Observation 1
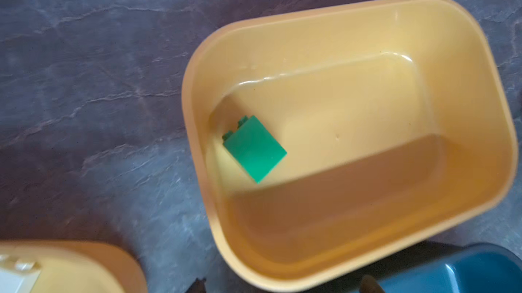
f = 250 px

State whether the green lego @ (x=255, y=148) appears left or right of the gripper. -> left
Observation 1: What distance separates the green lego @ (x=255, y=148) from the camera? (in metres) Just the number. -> 0.183
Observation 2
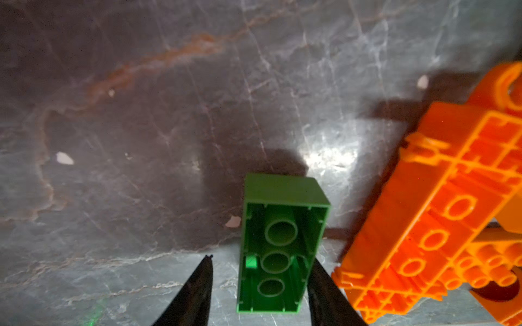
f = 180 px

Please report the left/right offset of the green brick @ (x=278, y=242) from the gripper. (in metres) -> 0.008 to the right
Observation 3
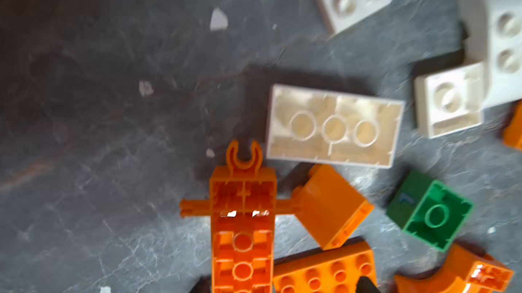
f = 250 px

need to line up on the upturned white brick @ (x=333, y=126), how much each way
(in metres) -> 0.024 to the right, 0.044 up
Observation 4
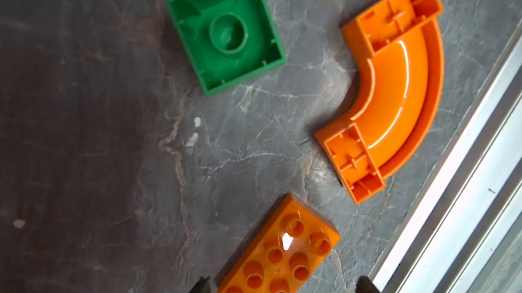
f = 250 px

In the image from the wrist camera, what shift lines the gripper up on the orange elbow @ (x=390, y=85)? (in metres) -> 0.046 to the right, 0.064 up
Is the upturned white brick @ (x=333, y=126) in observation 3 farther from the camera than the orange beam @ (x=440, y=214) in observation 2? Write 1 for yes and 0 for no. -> 1
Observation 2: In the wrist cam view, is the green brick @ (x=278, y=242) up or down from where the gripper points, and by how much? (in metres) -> 0.027 up
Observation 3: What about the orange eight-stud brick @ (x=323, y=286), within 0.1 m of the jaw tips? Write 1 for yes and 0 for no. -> 1
